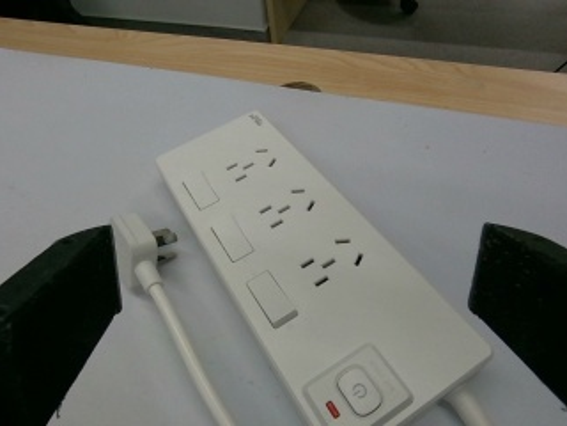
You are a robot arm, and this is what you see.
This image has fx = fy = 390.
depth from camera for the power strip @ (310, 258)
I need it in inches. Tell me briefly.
The power strip @ (310, 258) is at a depth of 8.2 inches.
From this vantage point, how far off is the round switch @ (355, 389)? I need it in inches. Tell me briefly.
The scene depth at the round switch @ (355, 389) is 6.5 inches.
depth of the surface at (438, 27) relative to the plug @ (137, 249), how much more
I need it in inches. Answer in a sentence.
The surface at (438, 27) is farther from the camera than the plug @ (137, 249) by 52.1 inches.
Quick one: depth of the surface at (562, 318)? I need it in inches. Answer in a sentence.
The z-distance from the camera to the surface at (562, 318) is 2.9 inches.
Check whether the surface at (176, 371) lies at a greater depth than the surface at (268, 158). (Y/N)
N
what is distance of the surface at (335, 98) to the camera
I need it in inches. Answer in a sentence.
The surface at (335, 98) appears at a camera distance of 12.8 inches.
